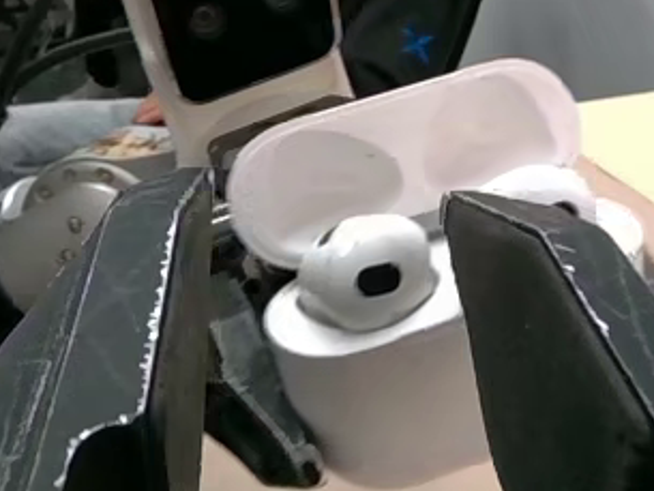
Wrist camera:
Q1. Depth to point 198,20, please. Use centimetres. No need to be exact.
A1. About 17 cm.

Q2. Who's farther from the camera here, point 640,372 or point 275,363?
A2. Point 275,363.

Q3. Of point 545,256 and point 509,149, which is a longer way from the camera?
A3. Point 509,149.

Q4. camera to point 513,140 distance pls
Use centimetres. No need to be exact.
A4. About 16 cm.

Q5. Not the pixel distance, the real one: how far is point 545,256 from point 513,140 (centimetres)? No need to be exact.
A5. About 9 cm.

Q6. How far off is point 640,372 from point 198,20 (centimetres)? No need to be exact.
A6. About 13 cm.

